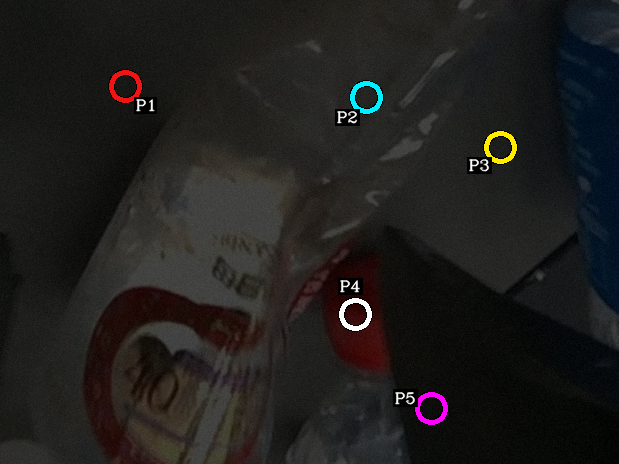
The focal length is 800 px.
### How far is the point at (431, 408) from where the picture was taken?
4.8in

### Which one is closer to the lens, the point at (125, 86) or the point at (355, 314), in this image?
The point at (125, 86)

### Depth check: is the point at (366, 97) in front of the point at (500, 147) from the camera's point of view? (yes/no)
Yes

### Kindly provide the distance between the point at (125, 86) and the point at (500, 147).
3.8in

